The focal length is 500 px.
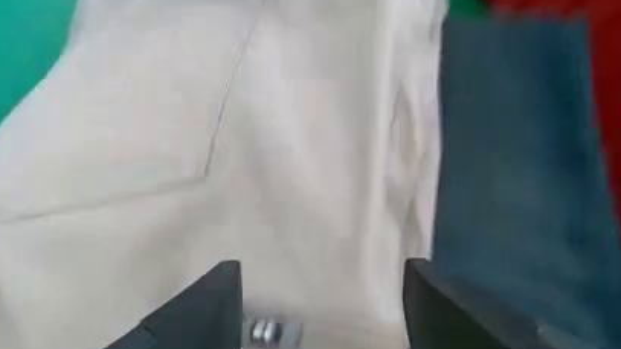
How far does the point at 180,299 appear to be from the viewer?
8.1 cm

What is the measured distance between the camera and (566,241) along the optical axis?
0.25 m

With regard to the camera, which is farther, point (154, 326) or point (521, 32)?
point (521, 32)

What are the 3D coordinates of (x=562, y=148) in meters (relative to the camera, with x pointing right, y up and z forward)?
(0.135, 0.014, 0.276)

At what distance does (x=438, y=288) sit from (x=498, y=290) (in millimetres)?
164

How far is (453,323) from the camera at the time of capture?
8.5cm

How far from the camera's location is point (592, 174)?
0.27 meters

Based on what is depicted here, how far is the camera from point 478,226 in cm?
25.2

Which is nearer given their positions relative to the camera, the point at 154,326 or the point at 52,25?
the point at 154,326

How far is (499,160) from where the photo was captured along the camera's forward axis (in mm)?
272

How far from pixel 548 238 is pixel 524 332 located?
20.2 centimetres

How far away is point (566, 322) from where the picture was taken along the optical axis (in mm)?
234

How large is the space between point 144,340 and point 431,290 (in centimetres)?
5.3

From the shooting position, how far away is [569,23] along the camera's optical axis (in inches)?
11.98

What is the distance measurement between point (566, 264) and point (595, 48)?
0.19 meters

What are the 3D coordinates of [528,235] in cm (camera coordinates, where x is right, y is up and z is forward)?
(10.9, -3.1, 25.4)

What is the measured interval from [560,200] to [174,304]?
0.784ft

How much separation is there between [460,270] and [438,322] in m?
0.16

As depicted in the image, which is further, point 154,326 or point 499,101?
point 499,101

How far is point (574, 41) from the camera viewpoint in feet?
0.98

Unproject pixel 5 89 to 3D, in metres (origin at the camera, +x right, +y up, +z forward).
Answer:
(-0.178, 0.050, 0.281)
